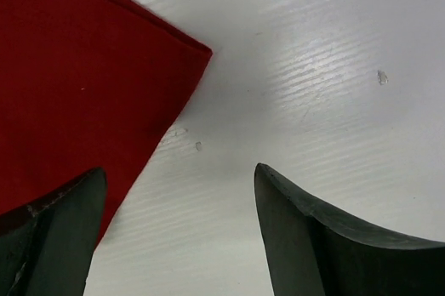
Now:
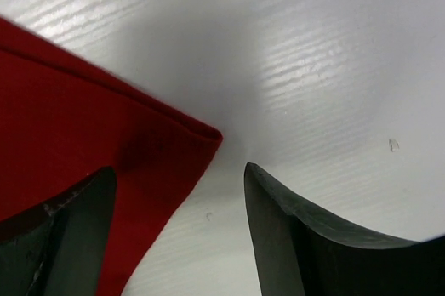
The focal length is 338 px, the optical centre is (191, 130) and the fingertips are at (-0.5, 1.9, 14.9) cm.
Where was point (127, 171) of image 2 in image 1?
[120, 88]
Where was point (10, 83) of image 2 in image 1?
out of view
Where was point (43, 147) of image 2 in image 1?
[43, 59]
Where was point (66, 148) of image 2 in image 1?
[64, 61]
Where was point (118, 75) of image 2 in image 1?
out of view
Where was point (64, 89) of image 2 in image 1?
out of view
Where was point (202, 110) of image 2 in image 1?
[194, 24]
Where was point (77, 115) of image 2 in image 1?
[74, 25]
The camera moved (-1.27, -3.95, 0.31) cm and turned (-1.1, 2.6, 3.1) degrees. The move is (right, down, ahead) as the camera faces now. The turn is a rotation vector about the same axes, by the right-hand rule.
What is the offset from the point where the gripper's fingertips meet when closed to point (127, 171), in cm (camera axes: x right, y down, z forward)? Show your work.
Same point in image 1: (120, 88)
Lens distortion: small
With the camera's turn undone = (120, 88) rotated by (1.1, -2.6, -3.1) degrees = (101, 85)
Parallax in y = 85 - 171 = -86 px
Pixels from centre = 85 - 130 = -45 px
Depth = (focal length * move down - pixels from centre * move ahead) / parallax = (338 * (-3.95) - (-45) * 0.31) / (-86) = (-1335.1 - (-13.95)) / (-86) = -1321.15 / (-86) = 15.4 cm
Right of the camera = (x - centre x) * depth / focal length = (127 - 191) * 15.4 / 338 = -2.9 cm
Down from the camera = (y - centre y) * depth / focal length = (171 - 130) * 15.4 / 338 = 1.9 cm
From the fingertips = (right, down, depth) - fingertips = (-2.9, 1.9, 15.4) - (-0.5, 1.9, 14.9) = (-2.4, 0.0, 0.5) cm
Between the fingers? maybe
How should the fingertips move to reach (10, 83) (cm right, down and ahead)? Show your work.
Same point in image 1: out of view, so can't triangulate
Estimated depth ~ 13.4 cm
Right of the camera = (x - centre x) * depth / focal length = (10 - 191) * 13.4 / 338 = -7.2 cm
Down from the camera = (y - centre y) * depth / focal length = (83 - 130) * 13.4 / 338 = -1.9 cm
From the fingertips = (right, down, depth) - fingertips = (-7.2, -1.9, 13.4) - (-0.5, 1.9, 14.9) = (-6.7, -3.8, -1.5) cm
Between the fingers? no
